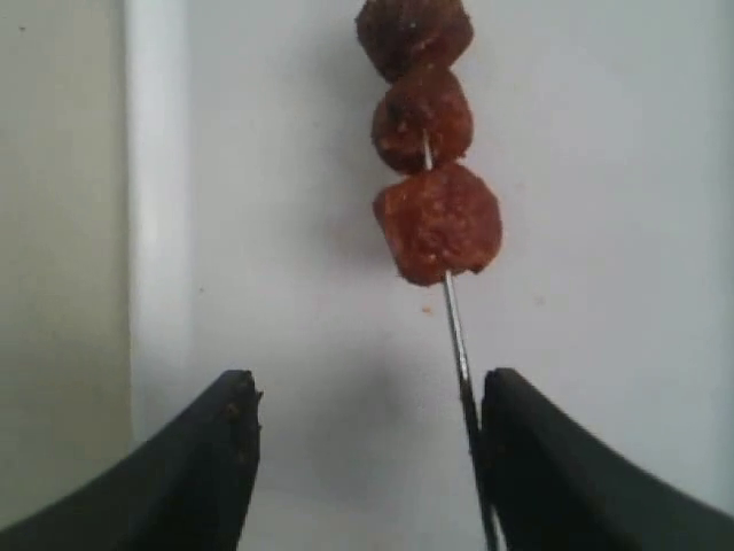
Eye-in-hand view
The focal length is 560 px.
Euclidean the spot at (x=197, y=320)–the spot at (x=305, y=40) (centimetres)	9.5
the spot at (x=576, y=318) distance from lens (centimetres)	13.3
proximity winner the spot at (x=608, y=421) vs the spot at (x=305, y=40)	spot at (x=608, y=421)
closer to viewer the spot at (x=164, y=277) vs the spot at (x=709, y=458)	spot at (x=709, y=458)
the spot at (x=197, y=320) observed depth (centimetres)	18.5
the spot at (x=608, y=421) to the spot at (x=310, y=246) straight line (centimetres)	9.0
